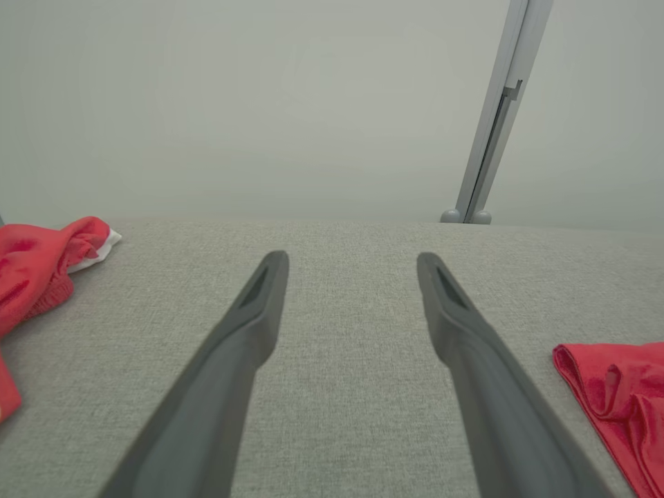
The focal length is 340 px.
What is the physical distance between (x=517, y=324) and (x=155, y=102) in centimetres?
64.9

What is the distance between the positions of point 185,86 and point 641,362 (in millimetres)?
684

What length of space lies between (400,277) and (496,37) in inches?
18.91

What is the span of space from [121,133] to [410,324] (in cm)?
64.1

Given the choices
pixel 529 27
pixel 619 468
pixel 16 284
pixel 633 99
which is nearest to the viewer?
pixel 619 468

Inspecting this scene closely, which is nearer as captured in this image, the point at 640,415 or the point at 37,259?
the point at 640,415

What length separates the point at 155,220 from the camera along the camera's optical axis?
0.399m

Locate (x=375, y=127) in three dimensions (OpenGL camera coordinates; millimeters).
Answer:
(80, 223, -611)

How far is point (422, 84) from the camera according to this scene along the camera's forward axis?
0.565 metres

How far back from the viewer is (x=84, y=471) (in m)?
0.175

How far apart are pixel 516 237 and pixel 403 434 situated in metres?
0.285

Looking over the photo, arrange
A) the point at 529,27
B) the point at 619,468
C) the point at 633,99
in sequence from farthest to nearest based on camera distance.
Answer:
the point at 633,99 > the point at 529,27 > the point at 619,468

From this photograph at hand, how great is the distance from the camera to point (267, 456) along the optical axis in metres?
0.179

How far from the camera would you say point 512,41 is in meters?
0.521

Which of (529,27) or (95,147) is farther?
(95,147)

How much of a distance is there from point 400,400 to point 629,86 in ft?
2.357

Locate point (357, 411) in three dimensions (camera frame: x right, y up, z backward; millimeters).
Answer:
(15, -94, -198)

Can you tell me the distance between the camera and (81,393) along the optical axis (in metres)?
0.209

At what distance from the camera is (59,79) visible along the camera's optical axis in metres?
0.582

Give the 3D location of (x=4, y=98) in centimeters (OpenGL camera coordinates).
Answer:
(-57.0, 26.2, -60.1)

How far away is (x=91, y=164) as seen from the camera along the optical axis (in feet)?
2.197

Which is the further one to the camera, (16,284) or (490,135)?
(490,135)

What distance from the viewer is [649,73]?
52.9cm
